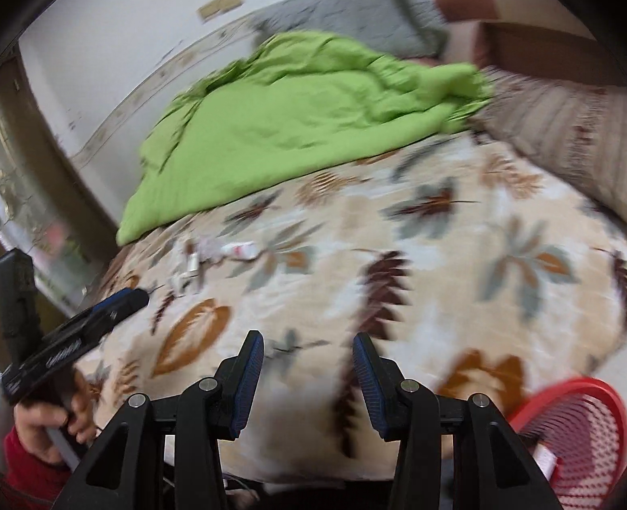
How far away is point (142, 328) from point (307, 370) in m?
0.352

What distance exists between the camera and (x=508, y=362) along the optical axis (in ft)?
0.518

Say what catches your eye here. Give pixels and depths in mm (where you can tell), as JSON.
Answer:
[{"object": "red mesh basket", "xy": [586, 434]}, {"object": "striped pillow", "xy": [574, 127]}, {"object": "green quilt", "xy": [304, 111], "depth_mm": 607}, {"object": "leaf-patterned blanket", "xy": [392, 244], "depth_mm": 314}]

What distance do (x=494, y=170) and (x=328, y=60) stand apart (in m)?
0.564

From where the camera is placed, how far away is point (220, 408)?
66 mm

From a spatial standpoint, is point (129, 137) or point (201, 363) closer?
point (201, 363)

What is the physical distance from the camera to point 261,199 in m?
0.575

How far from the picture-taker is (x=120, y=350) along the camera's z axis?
0.354 metres

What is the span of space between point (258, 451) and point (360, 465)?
10.5cm

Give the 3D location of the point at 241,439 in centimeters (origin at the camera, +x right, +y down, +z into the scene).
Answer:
(-7.5, 19.1, 19.8)

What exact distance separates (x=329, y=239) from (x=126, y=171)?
4.044 ft

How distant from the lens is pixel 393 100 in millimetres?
524

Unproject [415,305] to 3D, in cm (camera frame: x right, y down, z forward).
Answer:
(10.5, 5.1, 23.6)

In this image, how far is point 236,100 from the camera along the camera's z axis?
2.145 feet

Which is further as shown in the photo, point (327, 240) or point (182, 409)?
point (327, 240)

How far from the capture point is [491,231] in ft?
0.851

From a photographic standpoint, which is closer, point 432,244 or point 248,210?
point 432,244

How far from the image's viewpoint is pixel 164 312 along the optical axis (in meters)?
0.388
